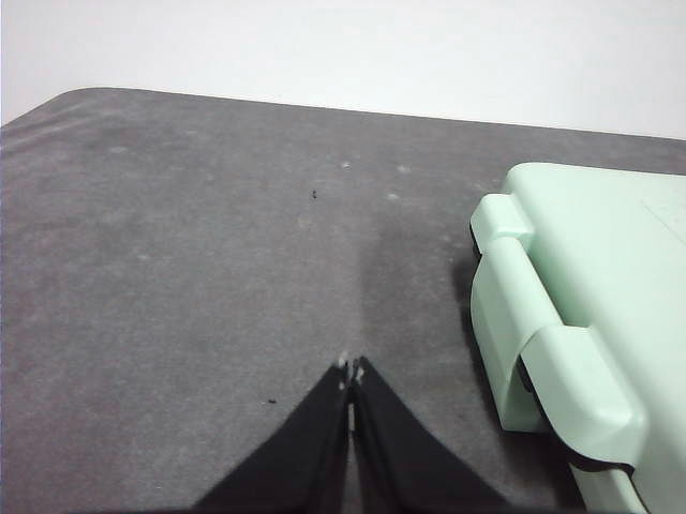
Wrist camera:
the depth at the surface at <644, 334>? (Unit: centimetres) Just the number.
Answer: 19.0
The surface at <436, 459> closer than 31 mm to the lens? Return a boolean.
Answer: false
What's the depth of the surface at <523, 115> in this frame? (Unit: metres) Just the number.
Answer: 0.698
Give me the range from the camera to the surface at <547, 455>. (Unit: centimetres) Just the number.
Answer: 24.3
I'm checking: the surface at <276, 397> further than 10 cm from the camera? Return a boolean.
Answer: true
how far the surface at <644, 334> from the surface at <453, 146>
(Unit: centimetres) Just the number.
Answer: 44.5
